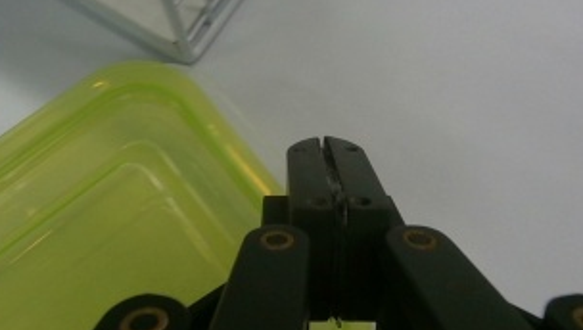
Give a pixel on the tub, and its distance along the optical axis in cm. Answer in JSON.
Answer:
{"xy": [64, 236], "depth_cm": 15.6}

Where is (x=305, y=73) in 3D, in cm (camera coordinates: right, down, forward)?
(0.6, -3.8, 17.4)

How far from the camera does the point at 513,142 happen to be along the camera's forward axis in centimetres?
17.5

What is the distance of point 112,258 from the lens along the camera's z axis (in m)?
0.155

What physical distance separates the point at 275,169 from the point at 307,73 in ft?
0.141

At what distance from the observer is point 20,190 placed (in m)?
0.158

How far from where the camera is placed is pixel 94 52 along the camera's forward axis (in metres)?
0.170

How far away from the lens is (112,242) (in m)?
0.156

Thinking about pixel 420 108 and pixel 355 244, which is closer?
pixel 355 244

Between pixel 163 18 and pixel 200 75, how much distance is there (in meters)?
0.027

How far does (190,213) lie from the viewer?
0.161 metres

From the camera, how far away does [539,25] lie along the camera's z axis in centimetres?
18.6

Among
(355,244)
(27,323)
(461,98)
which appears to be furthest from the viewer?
(461,98)

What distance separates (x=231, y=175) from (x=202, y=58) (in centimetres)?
5.1

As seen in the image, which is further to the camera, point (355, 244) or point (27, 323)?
point (27, 323)

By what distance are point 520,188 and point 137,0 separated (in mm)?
174

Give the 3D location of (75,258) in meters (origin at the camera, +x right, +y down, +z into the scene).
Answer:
(-0.080, 0.034, 0.155)

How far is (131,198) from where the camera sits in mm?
160
